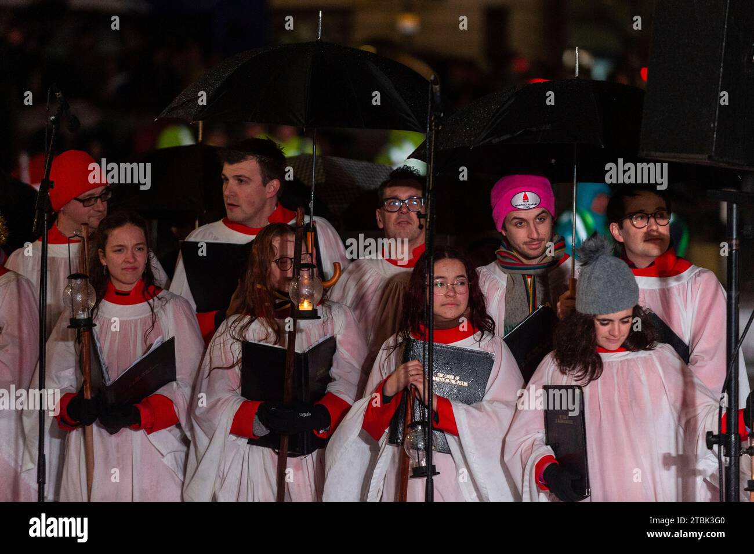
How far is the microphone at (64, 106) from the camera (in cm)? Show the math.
Edge pixels: (51, 86), (78, 131)
Physical span across the view: about 22.5 cm
Span in the image = sqrt((78 - 51)^2 + (131 - 86)^2) = 52 px
Focal length: about 2270 px
Distance from the camera = focal length * physical span / span in the image = 2270 * 22.5 / 52 = 982.2 cm
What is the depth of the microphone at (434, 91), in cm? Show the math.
Edge pixels: (434, 73), (436, 108)
Physical span across the view: about 13.4 cm
Span in the image = sqrt((436 - 434)^2 + (108 - 73)^2) = 35 px
Distance from the camera = focal length * physical span / span in the image = 2270 * 13.4 / 35 = 869.1 cm
